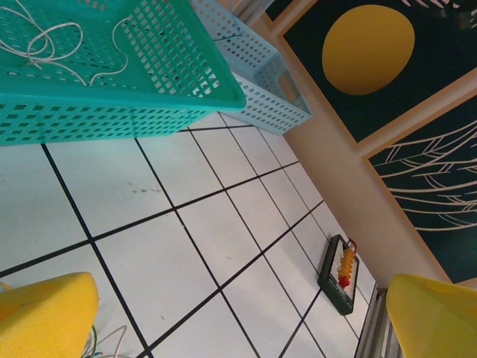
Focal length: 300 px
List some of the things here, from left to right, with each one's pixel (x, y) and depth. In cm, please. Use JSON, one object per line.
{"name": "teal plastic basket", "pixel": [175, 75], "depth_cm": 38.3}
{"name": "light blue plastic basket", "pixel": [275, 104], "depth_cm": 52.9}
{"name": "yellow toy with red end", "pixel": [345, 271], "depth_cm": 48.3}

